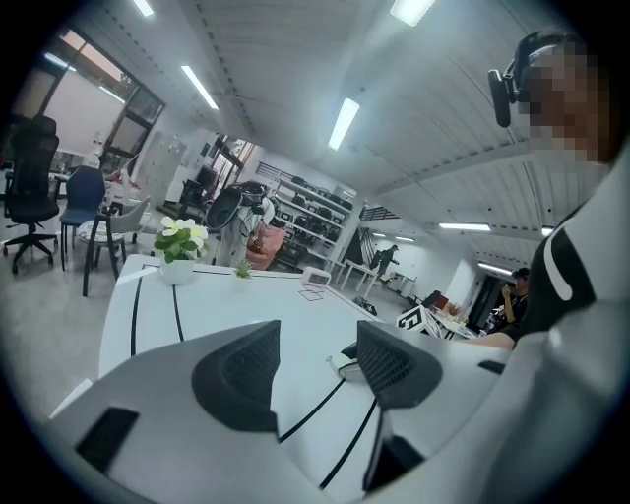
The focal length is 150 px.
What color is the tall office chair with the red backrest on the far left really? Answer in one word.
Black

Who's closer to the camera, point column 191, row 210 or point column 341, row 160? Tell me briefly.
Point column 191, row 210.

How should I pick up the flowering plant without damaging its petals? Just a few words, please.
Hold it by the pot.

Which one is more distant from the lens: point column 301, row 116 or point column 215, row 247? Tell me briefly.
Point column 215, row 247.

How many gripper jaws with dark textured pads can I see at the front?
There are two gripper jaws with dark pads.

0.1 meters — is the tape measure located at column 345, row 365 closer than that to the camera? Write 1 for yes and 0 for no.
0

